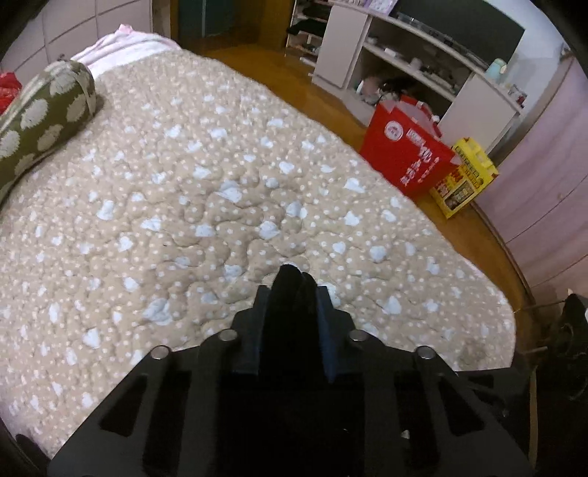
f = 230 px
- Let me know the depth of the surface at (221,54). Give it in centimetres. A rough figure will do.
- 147 cm
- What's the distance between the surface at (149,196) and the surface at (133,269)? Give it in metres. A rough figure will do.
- 0.06 m
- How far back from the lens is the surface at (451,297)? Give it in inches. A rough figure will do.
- 6 in
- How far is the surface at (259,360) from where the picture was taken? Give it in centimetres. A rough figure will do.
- 7 cm
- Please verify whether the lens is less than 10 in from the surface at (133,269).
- Yes
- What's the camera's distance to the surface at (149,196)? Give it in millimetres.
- 142 mm
